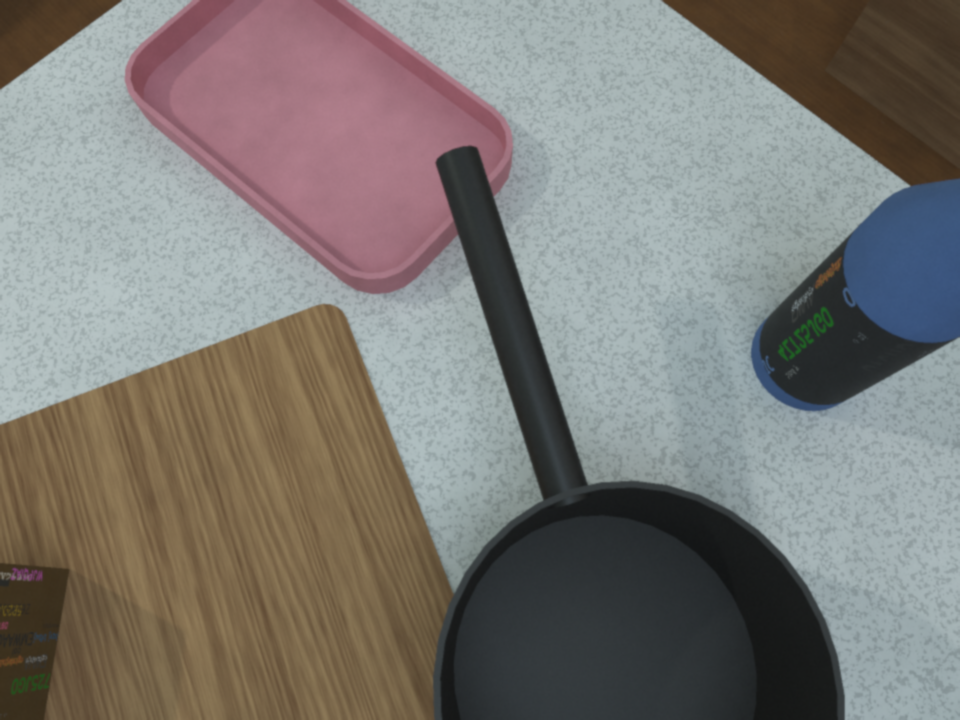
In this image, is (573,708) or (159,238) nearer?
(573,708)

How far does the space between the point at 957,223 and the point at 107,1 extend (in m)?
1.534

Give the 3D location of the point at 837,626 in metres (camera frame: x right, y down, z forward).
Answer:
(0.193, 0.144, 0.418)

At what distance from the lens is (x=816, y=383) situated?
0.412m

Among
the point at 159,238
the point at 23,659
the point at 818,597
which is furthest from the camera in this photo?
the point at 159,238

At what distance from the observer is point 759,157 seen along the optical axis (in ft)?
1.657

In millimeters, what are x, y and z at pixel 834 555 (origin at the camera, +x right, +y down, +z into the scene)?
(197, 108, 429)

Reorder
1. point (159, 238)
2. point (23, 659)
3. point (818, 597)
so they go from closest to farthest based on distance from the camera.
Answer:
1. point (23, 659)
2. point (818, 597)
3. point (159, 238)

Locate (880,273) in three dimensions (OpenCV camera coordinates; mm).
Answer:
(165, -36, 319)

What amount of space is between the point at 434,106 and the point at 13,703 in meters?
0.412

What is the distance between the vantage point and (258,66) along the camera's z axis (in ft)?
1.718

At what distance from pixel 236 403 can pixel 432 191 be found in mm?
179

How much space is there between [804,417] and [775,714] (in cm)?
16.5

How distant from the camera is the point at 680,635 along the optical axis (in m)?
0.412

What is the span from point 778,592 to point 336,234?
321 millimetres

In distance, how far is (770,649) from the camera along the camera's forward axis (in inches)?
15.20

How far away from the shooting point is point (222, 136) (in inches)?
19.97

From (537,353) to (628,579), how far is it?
15.0 centimetres

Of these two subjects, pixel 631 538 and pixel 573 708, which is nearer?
pixel 573 708

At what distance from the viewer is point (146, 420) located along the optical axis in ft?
1.482

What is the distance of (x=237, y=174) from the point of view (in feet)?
1.636

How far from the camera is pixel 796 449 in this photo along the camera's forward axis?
1.467ft
